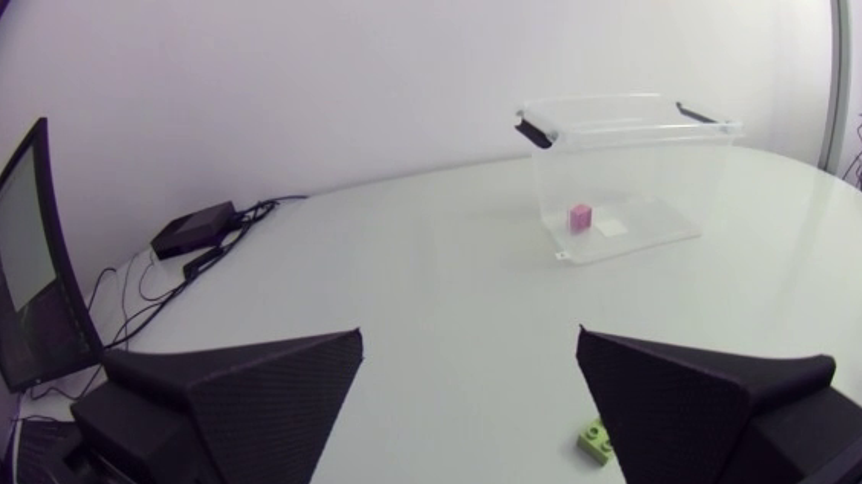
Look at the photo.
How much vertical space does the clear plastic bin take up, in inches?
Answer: 7.0 inches
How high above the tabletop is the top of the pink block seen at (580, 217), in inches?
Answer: 3.2 inches
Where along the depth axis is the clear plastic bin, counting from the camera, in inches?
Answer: 13.5 inches
